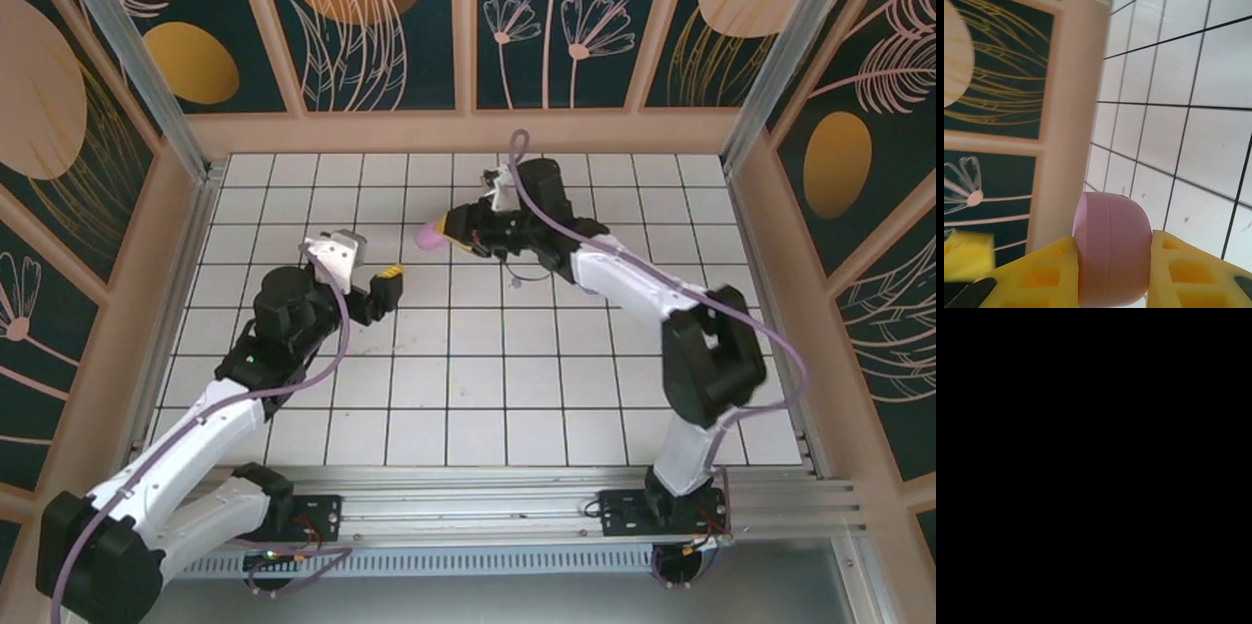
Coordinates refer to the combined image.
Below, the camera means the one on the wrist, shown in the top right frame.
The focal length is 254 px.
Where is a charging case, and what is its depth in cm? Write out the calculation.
Position in the image: (1111, 246)
Edges: (1077, 249), (1150, 249)
Size in the image = 1150 - 1077 = 73 px
Physical size ≈ 2.3 cm
Distance = focal length * physical size / size in the image = 254 * 2.3 / 73 = 8.0 cm
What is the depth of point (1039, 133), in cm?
64.7
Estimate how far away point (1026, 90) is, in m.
0.62
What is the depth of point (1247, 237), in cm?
26.2
